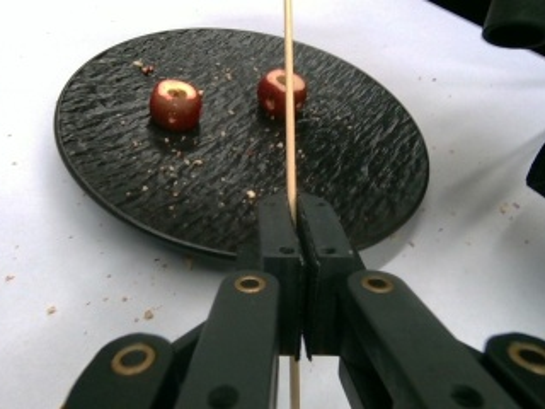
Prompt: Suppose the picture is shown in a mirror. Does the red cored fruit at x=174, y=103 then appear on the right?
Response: yes

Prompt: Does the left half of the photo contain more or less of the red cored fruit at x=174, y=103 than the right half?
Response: more

